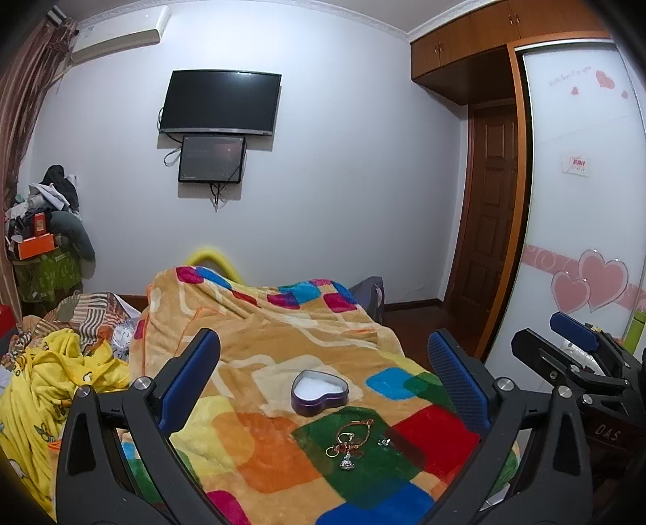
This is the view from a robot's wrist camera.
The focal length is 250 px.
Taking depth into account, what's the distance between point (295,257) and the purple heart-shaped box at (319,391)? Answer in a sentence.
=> They're about 4.4 feet apart.
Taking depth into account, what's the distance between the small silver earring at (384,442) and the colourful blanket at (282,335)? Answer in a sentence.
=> They're about 1.1 feet apart.
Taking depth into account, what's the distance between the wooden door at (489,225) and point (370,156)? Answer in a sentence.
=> They're about 3.8 feet apart.
